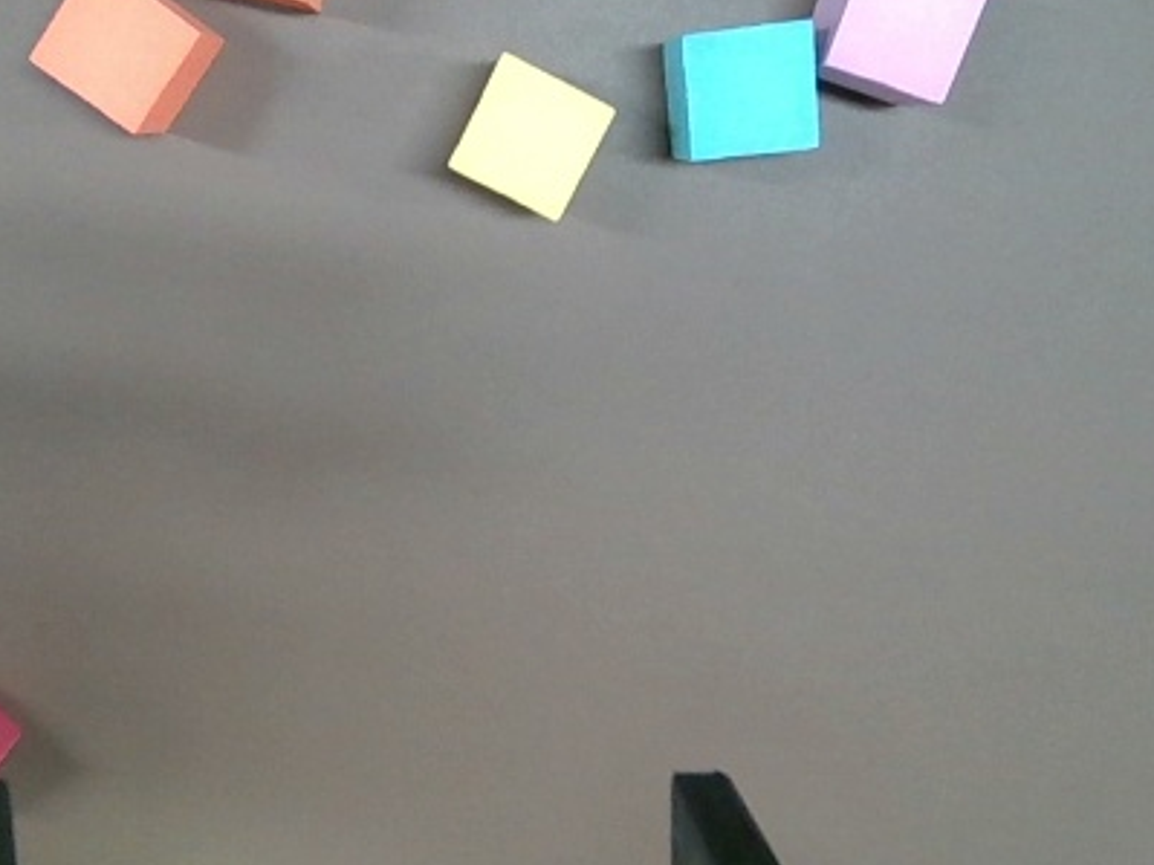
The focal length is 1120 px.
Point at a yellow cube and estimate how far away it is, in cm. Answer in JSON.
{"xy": [524, 148], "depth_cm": 53.0}
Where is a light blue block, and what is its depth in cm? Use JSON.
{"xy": [738, 82], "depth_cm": 52.1}
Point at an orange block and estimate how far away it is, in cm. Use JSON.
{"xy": [134, 53], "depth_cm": 53.2}
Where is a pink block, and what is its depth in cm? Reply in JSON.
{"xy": [898, 4], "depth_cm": 51.0}
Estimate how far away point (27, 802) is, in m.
0.693
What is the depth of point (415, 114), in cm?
58.8
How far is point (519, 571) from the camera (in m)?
0.639
